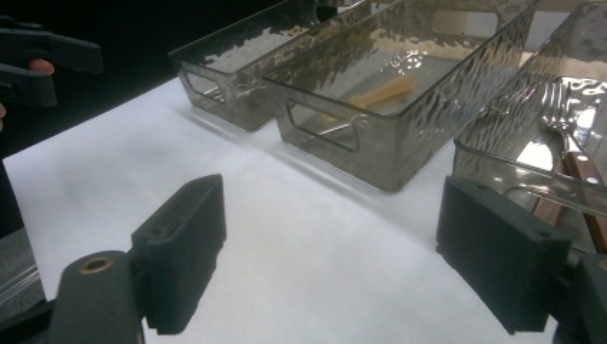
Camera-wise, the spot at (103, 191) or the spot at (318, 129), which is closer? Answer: The spot at (318, 129).
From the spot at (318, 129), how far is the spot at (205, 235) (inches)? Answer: 8.4 inches.
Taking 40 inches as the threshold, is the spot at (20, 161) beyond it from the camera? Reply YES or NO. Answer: NO.
